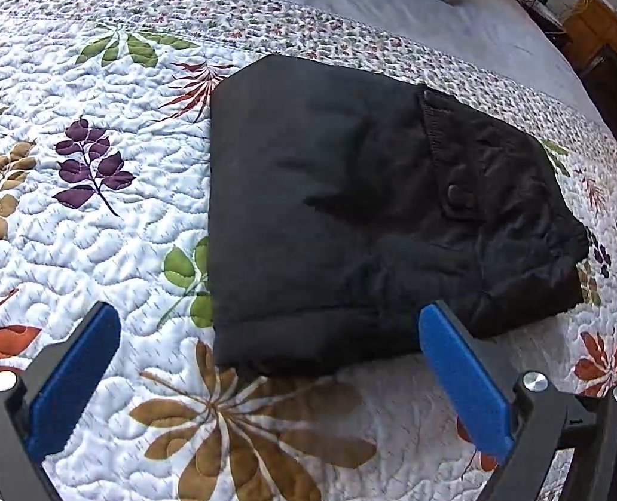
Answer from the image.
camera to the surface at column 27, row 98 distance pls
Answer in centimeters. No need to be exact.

23 centimetres.

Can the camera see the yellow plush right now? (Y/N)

N.

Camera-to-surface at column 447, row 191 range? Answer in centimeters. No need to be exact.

23 centimetres.

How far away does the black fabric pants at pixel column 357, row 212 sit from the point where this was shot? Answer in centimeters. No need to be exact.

20 centimetres.

